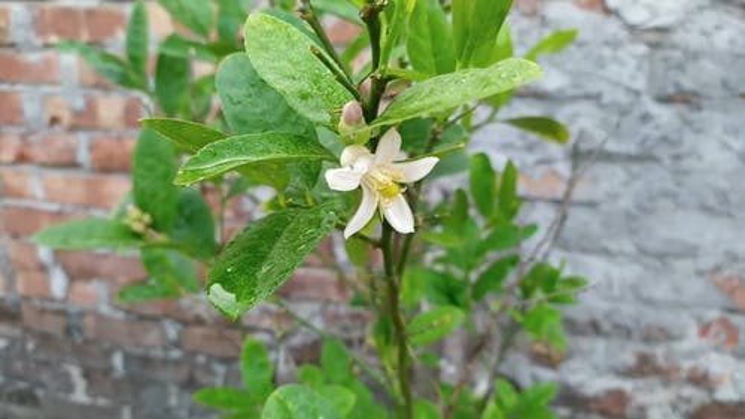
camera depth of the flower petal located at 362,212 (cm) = 50
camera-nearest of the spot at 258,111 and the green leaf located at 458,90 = green leaf located at 458,90
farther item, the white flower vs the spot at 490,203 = spot at 490,203
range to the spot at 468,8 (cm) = 51
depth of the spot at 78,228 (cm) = 66
